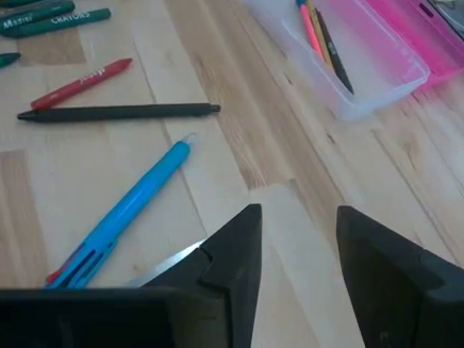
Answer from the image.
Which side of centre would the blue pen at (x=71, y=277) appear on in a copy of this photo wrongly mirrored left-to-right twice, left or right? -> left
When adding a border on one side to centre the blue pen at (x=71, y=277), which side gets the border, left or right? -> left
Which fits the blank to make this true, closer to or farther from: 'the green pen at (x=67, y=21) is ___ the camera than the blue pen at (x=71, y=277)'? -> farther from
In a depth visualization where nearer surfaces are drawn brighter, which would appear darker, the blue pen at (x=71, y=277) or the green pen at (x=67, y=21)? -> the green pen
